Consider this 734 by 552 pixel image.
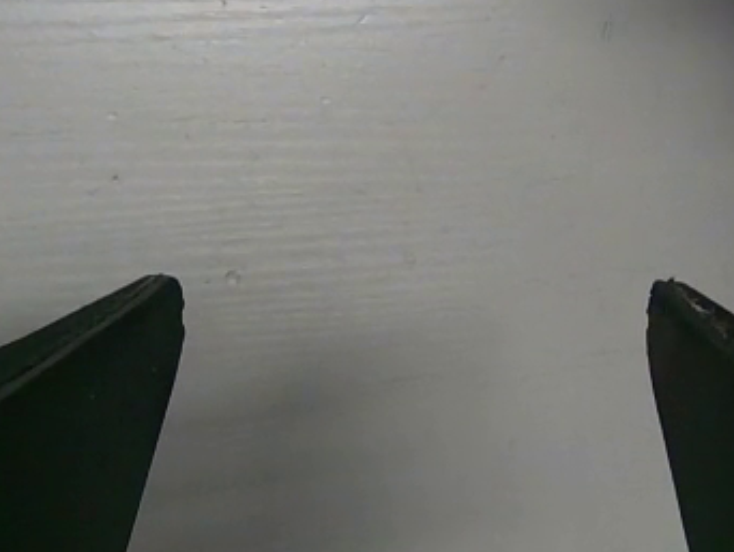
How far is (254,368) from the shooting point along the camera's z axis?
0.849 feet

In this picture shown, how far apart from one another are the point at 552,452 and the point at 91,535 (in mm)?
199

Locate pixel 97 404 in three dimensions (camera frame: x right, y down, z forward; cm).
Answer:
(-3.7, 1.7, 12.1)

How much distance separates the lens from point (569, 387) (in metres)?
0.287

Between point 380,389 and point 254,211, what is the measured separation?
0.069 metres

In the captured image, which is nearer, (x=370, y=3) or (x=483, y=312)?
(x=370, y=3)

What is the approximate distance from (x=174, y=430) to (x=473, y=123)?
129 millimetres

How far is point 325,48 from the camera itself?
0.245 meters

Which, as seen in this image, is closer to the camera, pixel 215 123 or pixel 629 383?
pixel 215 123

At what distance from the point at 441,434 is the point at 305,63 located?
0.125 meters

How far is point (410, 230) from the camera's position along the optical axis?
26.3cm

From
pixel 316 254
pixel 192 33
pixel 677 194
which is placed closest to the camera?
pixel 192 33

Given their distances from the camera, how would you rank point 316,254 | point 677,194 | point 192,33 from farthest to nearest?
point 677,194
point 316,254
point 192,33

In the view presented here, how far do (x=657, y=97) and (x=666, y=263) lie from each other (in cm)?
5.8

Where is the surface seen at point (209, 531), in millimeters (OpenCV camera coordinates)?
(-47, 76, 265)

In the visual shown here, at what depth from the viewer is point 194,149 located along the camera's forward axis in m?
0.242

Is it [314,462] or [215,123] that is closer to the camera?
[215,123]

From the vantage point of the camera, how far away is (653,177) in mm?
280

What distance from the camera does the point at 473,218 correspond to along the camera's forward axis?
26.7cm

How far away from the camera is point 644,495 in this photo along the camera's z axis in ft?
0.994

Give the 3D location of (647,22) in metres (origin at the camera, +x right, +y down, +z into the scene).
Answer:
(0.094, -0.085, 0.269)

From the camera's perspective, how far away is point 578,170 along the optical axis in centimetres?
27.3

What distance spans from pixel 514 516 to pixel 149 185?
0.531ft
